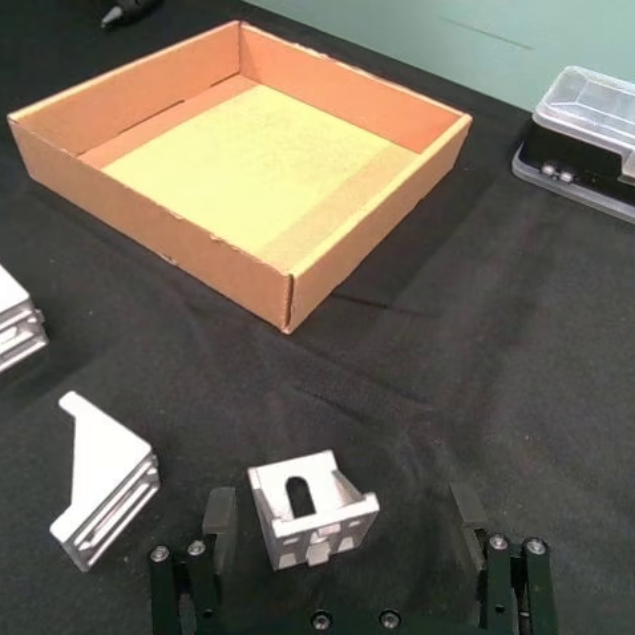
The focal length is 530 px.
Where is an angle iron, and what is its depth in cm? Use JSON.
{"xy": [307, 520], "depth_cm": 16.4}
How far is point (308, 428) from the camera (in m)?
0.230
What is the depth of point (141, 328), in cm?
25.5
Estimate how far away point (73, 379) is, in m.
0.234
